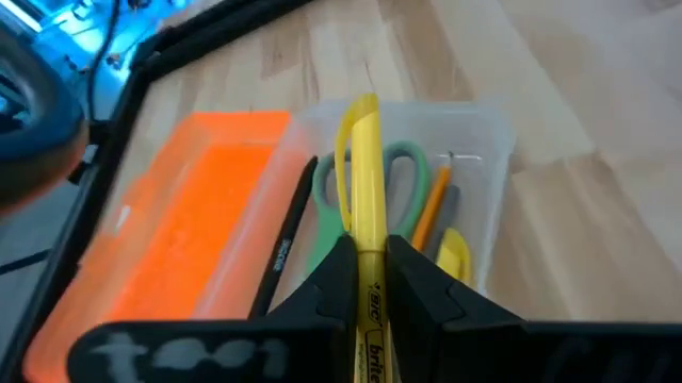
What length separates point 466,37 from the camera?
25.8 cm

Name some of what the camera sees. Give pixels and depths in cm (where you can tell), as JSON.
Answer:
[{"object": "glossy yellow pen", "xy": [366, 192], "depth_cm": 10.8}, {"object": "clear pencil case", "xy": [485, 169]}]

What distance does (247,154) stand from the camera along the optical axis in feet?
0.920

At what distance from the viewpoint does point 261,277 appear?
204mm

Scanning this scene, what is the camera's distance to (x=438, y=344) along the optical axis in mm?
63

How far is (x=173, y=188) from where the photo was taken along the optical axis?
29.1 cm

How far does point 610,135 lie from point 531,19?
0.366 ft

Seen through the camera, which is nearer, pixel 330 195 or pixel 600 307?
pixel 600 307

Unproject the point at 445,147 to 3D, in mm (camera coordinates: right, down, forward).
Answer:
(57, -27, 192)

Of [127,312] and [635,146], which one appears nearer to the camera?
[635,146]

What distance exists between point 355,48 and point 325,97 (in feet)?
0.192

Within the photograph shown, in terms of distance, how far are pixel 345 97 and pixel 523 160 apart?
5.69 inches

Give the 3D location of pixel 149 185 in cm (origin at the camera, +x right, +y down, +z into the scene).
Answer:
(-16.1, -0.8, 28.5)

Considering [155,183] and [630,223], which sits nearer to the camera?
[630,223]

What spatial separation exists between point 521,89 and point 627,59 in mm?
56

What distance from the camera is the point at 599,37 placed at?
0.688 ft

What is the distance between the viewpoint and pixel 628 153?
0.557 feet

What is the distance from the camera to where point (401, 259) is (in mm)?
88
